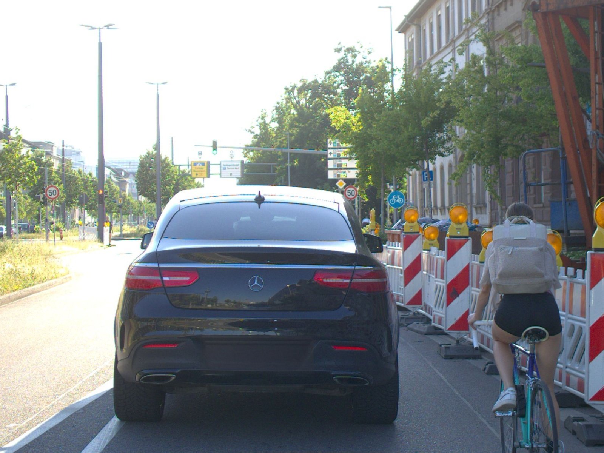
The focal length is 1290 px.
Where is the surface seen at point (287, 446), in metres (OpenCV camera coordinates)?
(-0.09, 1.44, 8.57)

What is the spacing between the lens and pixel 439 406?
10.5m

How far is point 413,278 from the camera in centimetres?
1802

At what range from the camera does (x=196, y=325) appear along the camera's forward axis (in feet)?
27.3

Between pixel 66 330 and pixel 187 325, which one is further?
pixel 66 330

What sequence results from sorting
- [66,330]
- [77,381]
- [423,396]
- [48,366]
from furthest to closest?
[66,330]
[48,366]
[77,381]
[423,396]

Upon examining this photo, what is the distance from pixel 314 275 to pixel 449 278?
27.6 feet

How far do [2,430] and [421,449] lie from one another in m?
2.91

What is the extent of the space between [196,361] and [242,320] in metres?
0.39

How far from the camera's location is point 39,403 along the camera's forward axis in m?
10.5

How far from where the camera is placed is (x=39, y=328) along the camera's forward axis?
56.2ft

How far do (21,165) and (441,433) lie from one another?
5230 cm

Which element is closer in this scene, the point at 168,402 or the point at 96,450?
the point at 96,450

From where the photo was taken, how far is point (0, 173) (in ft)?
164

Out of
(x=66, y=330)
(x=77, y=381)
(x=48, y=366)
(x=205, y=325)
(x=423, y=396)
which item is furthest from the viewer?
(x=66, y=330)

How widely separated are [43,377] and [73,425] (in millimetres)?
2968

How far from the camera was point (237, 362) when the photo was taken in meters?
8.36

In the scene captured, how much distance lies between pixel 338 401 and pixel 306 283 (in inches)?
51.0

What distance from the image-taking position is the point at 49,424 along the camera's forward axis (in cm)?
933

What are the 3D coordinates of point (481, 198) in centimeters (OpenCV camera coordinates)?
(757, -118, 5462)

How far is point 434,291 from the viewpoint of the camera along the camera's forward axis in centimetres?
1834

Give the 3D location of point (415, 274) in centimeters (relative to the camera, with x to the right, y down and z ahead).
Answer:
(158, 67, 1806)
